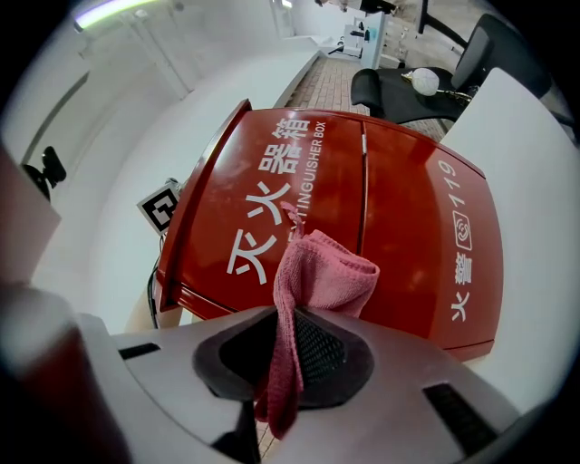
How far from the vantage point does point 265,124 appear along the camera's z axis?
0.166 meters

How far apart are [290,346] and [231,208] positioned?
0.469 ft

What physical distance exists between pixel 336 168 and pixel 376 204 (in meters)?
0.058

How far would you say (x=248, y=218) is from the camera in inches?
5.36

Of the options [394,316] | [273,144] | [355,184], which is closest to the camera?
[394,316]

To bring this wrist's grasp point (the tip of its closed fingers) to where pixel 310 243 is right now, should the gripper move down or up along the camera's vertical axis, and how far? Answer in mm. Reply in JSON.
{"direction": "up", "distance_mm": 50}

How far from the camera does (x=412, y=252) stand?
10.8 centimetres

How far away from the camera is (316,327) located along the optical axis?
0.073 meters

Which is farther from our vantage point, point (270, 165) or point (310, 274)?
point (270, 165)

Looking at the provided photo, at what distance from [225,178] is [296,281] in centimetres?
14.5

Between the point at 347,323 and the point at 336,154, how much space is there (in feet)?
0.553

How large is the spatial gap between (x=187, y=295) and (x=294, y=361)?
0.430 ft

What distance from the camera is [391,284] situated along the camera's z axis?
0.107 m

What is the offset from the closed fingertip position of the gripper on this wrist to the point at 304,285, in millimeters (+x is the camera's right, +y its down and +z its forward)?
(22, -14, 6)

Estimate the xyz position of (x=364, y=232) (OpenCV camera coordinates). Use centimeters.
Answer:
(7.4, -0.7, 12.0)

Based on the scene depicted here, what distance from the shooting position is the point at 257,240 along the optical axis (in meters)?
0.130

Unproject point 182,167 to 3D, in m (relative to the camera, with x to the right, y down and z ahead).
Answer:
(-0.565, -0.394, 0.587)

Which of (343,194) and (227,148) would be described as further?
(227,148)

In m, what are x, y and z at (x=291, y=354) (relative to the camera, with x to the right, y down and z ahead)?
(0.004, 0.093, 0.091)

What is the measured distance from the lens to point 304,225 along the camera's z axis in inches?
5.01

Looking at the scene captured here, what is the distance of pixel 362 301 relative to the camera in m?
0.108

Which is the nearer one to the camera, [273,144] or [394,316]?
[394,316]

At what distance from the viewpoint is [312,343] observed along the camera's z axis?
0.076 meters

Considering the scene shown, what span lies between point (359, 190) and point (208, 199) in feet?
0.558

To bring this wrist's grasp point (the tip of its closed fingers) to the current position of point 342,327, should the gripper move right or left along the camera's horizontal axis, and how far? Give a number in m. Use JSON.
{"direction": "right", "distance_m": 0.039}

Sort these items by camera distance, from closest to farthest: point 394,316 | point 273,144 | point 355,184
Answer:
1. point 394,316
2. point 355,184
3. point 273,144

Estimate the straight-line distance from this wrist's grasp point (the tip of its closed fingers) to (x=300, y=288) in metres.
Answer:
0.022
